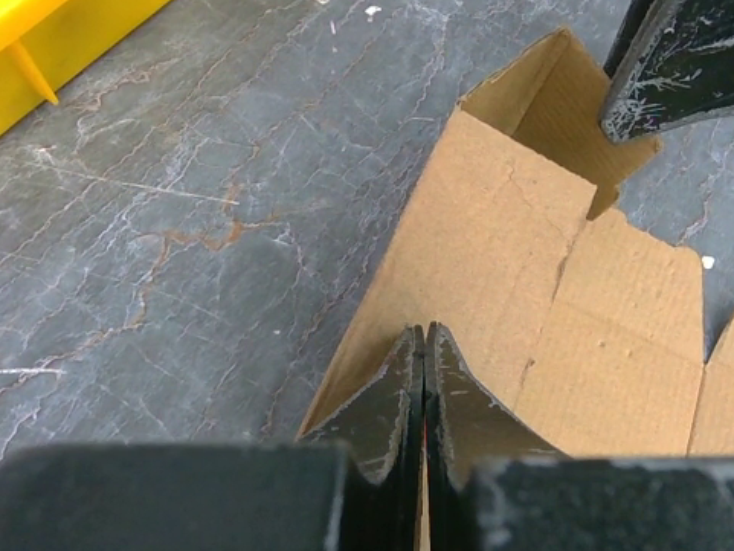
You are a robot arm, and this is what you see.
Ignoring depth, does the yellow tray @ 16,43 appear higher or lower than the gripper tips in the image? The yellow tray @ 16,43 is higher in the image.
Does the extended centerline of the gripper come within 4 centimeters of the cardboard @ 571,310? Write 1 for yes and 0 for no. 0
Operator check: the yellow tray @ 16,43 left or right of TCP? left
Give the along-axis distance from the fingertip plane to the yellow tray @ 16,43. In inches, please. 4.2 inches or so.
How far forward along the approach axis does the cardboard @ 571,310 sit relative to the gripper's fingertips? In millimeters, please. Approximately 69 millimeters.
